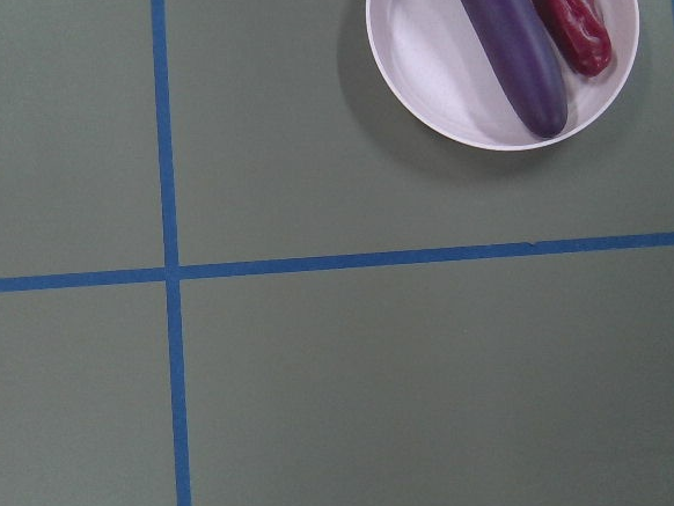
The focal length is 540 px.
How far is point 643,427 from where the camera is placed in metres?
0.401

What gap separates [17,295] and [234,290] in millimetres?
157

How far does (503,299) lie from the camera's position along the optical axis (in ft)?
1.321

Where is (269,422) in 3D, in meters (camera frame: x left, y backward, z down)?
(0.050, -0.393, 0.124)

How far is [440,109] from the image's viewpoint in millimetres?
401

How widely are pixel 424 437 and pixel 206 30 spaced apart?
34.5cm

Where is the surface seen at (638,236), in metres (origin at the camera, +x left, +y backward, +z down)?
(-0.230, -0.408, -0.012)

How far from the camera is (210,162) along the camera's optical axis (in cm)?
40.1

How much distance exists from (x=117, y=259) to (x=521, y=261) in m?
0.300

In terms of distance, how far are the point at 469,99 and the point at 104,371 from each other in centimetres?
33.6

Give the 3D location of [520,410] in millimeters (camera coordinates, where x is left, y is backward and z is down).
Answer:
(-136, -399, 117)

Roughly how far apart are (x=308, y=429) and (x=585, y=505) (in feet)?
0.700

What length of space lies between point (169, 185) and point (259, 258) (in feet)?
0.283

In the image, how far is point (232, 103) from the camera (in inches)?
15.90

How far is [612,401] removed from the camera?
1.316ft

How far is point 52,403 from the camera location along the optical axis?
389 millimetres

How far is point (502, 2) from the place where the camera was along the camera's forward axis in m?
0.370

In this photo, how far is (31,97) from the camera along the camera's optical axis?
1.311 feet
